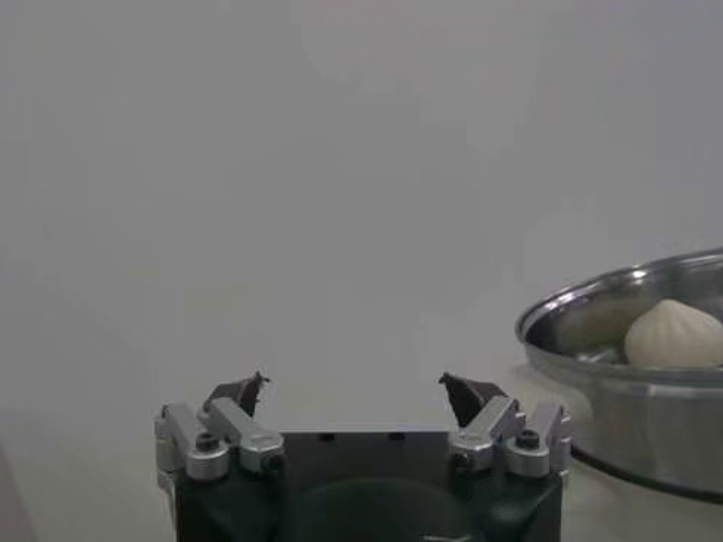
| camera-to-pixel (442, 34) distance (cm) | 61.9 |
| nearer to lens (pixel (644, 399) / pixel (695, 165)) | pixel (644, 399) |
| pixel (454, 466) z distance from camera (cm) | 16.4 |
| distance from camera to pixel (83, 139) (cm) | 58.2 |
